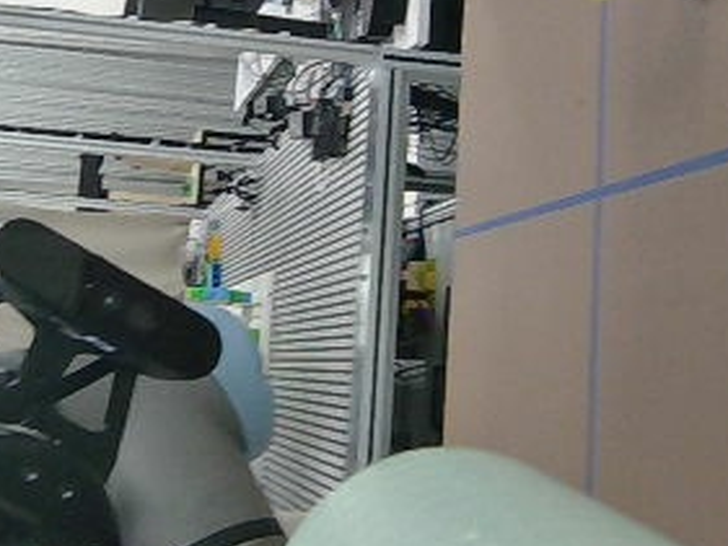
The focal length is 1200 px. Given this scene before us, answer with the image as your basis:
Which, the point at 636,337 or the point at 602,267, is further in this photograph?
the point at 602,267

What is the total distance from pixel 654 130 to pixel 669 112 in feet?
0.09

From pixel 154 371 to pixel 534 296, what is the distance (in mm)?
881

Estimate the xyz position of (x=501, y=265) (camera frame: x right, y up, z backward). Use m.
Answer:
(0.147, 0.010, -1.346)

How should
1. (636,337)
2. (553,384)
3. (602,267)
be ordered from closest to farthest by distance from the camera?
(636,337) < (602,267) < (553,384)

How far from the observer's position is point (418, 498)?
0.17 metres

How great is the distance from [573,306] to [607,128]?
170mm

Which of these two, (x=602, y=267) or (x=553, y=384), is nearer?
(x=602, y=267)

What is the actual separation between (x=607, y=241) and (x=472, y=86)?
428 mm

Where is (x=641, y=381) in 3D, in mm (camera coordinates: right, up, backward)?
(220, -85, -1024)

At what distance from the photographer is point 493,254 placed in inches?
53.77

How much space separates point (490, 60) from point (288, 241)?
134.0 cm

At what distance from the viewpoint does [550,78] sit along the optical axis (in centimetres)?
123.4

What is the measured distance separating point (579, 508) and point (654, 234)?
34.17 inches

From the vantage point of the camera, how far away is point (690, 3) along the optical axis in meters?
0.97

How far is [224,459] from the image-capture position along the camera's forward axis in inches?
17.23

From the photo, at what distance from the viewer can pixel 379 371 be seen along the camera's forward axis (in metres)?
2.06

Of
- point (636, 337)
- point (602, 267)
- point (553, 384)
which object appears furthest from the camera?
point (553, 384)

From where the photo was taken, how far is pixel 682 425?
958 millimetres

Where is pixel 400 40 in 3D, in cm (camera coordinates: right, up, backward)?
(6.6, 41.9, -215.0)

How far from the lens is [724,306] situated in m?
0.91

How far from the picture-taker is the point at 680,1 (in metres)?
0.98
